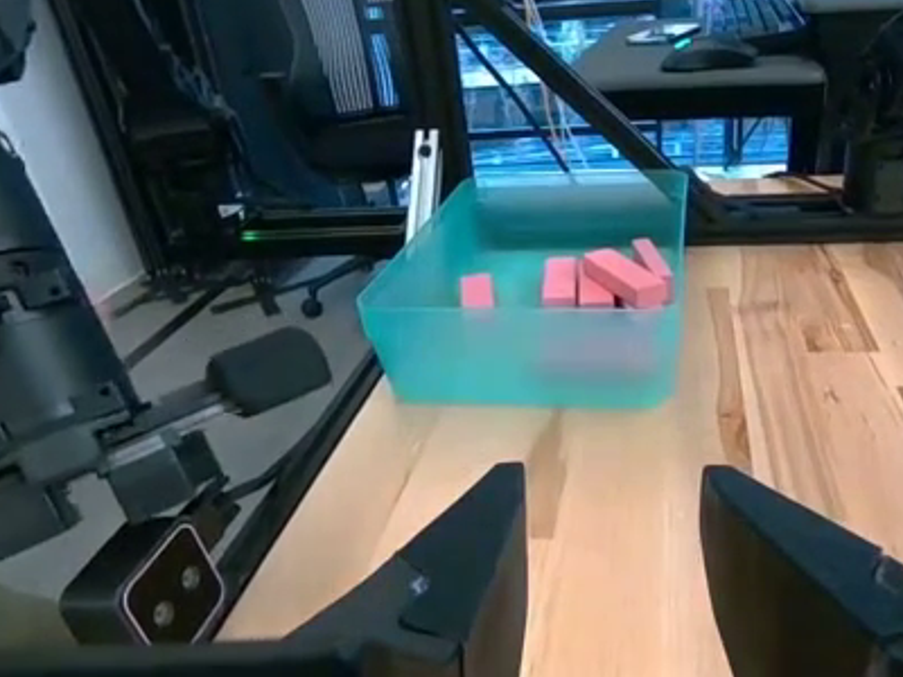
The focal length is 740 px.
Q1. Determine the axial distance between the fingertips and the pink block at column 617, row 274. (in mm)
A1. 403

